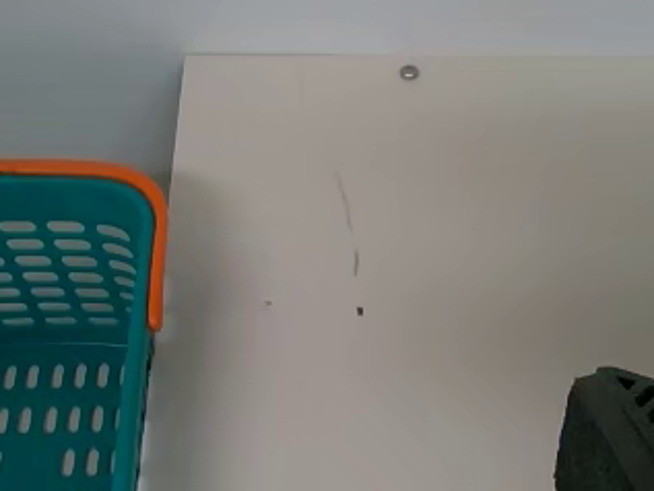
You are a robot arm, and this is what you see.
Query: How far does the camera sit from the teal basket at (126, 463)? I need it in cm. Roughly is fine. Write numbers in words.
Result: forty centimetres
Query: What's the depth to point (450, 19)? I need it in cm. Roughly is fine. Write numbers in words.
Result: sixty-one centimetres
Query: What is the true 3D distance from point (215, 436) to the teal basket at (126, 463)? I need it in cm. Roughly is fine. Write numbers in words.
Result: seven centimetres
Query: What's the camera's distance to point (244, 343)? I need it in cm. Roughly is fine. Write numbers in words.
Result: forty-nine centimetres
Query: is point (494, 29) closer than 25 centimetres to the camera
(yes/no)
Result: no
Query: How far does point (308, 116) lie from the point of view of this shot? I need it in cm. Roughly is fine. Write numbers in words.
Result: sixty centimetres
